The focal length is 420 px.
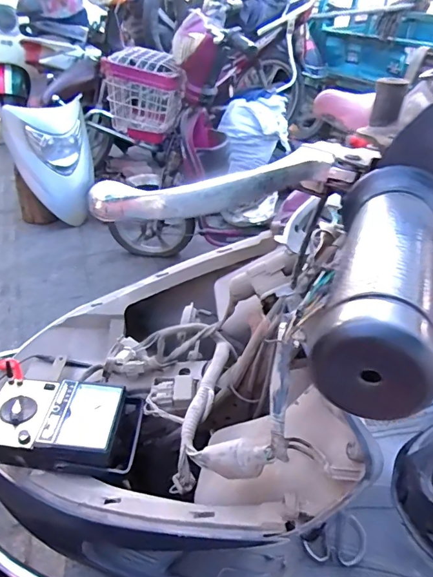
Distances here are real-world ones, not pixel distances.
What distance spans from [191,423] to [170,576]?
33.0 cm

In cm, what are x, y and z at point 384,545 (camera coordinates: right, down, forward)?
(31.3, 48.1, 78.5)

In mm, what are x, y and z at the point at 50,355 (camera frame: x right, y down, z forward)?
(-287, 116, 704)

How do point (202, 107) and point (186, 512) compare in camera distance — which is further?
point (202, 107)

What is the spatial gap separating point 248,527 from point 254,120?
7.570 ft

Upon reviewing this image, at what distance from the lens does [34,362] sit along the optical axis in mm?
692

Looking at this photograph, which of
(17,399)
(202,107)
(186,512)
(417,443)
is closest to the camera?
(186,512)

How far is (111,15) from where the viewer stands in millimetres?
2271

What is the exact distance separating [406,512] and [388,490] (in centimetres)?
4.8

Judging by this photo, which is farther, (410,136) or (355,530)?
(355,530)

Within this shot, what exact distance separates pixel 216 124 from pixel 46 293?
1531mm

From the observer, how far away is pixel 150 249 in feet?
6.739

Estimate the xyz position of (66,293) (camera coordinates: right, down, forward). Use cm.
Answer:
(-65.5, 2.1, 179.8)

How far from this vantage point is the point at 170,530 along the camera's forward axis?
1.338 feet

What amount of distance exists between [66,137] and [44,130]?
0.377 ft

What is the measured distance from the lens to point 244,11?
2331 mm

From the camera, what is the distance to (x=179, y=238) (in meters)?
2.008

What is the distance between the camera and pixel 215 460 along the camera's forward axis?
0.389 meters

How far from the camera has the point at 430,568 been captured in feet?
2.477

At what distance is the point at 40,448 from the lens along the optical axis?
475mm

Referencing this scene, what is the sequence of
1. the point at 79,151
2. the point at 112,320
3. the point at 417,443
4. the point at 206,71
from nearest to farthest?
the point at 112,320, the point at 417,443, the point at 206,71, the point at 79,151

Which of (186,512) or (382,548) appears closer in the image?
(186,512)

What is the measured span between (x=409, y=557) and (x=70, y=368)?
0.699 meters
